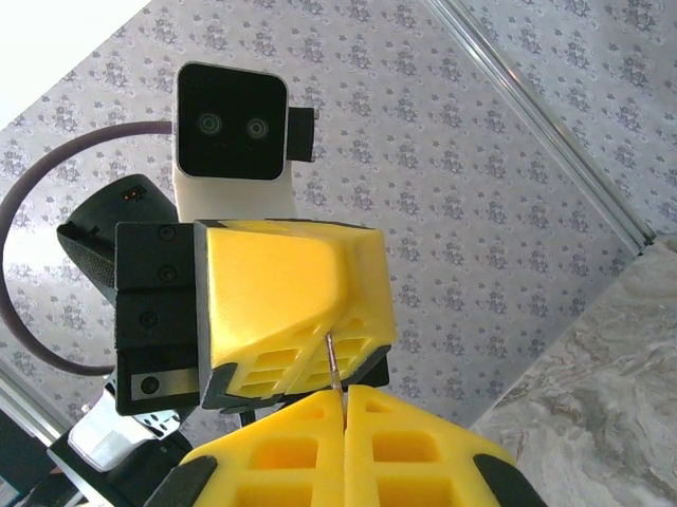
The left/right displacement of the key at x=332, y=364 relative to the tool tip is 0.3 cm left.
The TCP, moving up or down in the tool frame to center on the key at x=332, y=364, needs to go 0.5 cm up.
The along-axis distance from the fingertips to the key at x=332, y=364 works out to 0.9 cm.
